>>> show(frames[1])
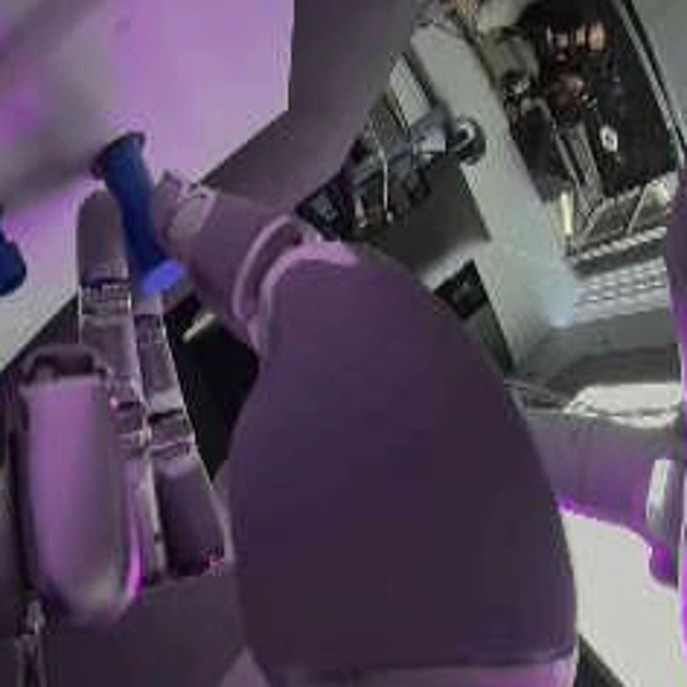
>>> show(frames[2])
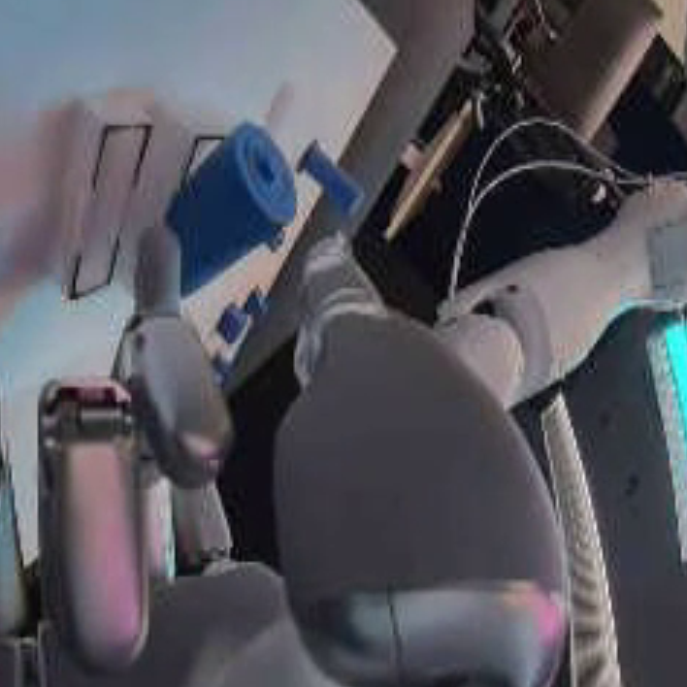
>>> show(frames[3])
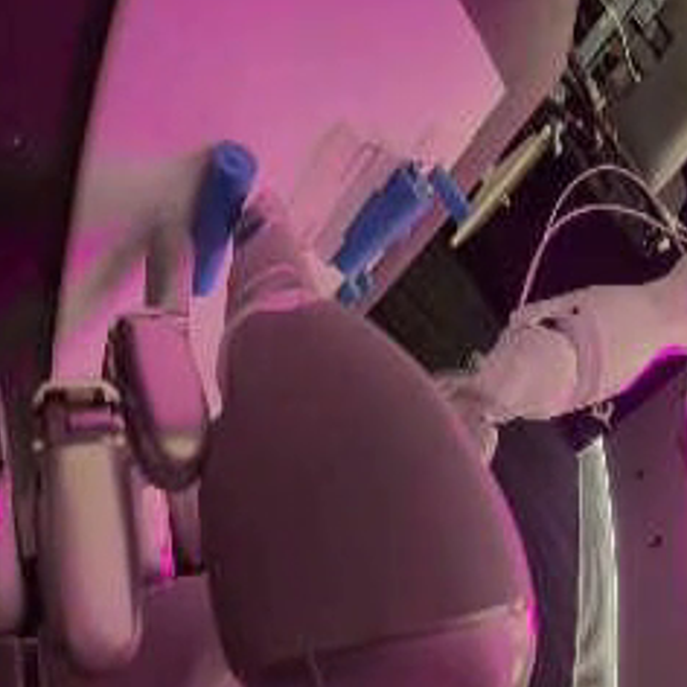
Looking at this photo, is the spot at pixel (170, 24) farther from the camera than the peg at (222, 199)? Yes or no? no
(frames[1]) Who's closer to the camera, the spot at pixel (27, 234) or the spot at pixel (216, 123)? the spot at pixel (27, 234)
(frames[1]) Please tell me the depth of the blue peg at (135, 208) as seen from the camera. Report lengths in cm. 10.7 cm
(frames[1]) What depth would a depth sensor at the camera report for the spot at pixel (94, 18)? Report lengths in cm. 6.7 cm
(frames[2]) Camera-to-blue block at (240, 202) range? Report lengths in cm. 11.6 cm
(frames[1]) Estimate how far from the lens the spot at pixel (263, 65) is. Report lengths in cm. 15.5 cm
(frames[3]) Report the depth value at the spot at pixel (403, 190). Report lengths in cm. 19.2 cm
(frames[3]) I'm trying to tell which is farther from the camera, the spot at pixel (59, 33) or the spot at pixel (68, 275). the spot at pixel (68, 275)
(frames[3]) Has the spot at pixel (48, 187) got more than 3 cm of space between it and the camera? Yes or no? yes
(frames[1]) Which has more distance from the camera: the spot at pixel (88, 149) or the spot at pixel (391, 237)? the spot at pixel (391, 237)
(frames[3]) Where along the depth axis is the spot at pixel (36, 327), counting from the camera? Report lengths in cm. 10.2 cm
